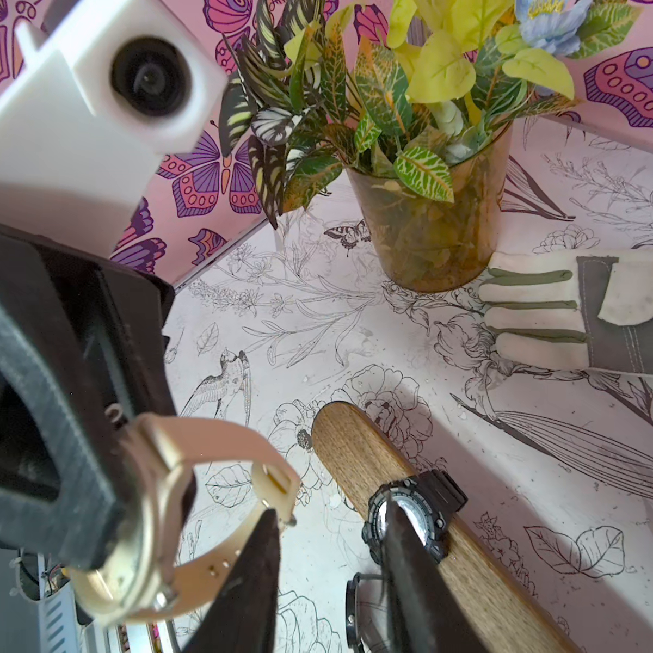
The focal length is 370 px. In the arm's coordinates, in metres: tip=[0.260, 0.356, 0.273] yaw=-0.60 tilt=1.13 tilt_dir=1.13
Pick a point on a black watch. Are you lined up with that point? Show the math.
Black watch: at (428, 495)
Going straight down, the gripper lands at: (431, 590)
Error right in the picture ≈ 0.014 m
Error up in the picture ≈ 0.042 m
Picture right, in the arm's axes = (cos(yaw), sin(yaw)) = (cos(-0.60), sin(-0.60)) = (0.825, -0.565)
Picture up, in the arm's axes = (-sin(yaw), cos(yaw)) = (0.565, 0.825)
Move = error right × picture right + error up × picture up = 0.014 × (0.825, -0.565) + 0.042 × (0.565, 0.825) = (0.035, 0.027) m
New position = tip + move = (0.260, 0.356) + (0.035, 0.027) = (0.295, 0.383) m
Length of the move = √(0.035² + 0.027²) = 0.044 m
Lined up (within 0.02 m)? 0.044 ≥ 0.02, so no
